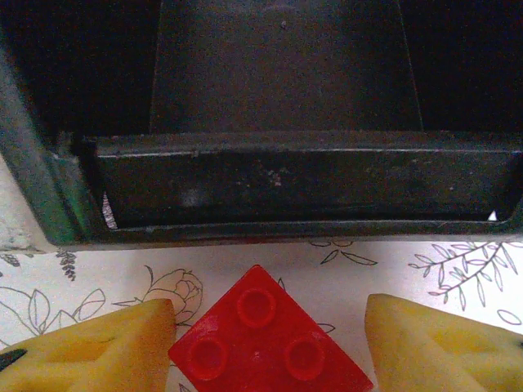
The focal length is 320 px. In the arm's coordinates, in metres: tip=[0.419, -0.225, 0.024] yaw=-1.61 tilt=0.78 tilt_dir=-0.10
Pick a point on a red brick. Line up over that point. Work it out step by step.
Red brick: pixel (260, 322)
Going straight down, the gripper lands at: (270, 312)
Offset right in the image ≈ -0.004 m
Offset up in the image ≈ -0.002 m
Image right, in the arm's axes = (cos(yaw), sin(yaw)) = (cos(-1.61), sin(-1.61)) = (-0.039, -0.999)
Image up, in the arm's axes = (-sin(yaw), cos(yaw)) = (0.999, -0.039)
Move = offset right × image right + offset up × image up = -0.004 × (-0.039, -0.999) + (-0.002) × (0.999, -0.039) = (-0.002, 0.004) m
Goal = tip + move = (0.419, -0.225) + (-0.002, 0.004) = (0.417, -0.221) m
Distance to move = √((-0.002)² + 0.004²) = 0.004 m
Already lined up (within 0.02 m)? 0.004 < 0.02, so yes
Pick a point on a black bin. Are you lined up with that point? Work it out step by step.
Black bin: pixel (286, 175)
Going straight down, the gripper lands at: (270, 312)
Offset right in the image ≈ 0.001 m
Offset up in the image ≈ 0.027 m
Image right, in the arm's axes = (cos(yaw), sin(yaw)) = (cos(-1.61), sin(-1.61)) = (-0.039, -0.999)
Image up, in the arm's axes = (-sin(yaw), cos(yaw)) = (0.999, -0.039)
Move = offset right × image right + offset up × image up = 0.001 × (-0.039, -0.999) + 0.027 × (0.999, -0.039) = (0.027, -0.002) m
Goal = tip + move = (0.419, -0.225) + (0.027, -0.002) = (0.446, -0.227) m
Distance to move = √(0.027² + (-0.002)²) = 0.027 m
Lined up (within 0.02 m)? 0.027 ≥ 0.02, so no
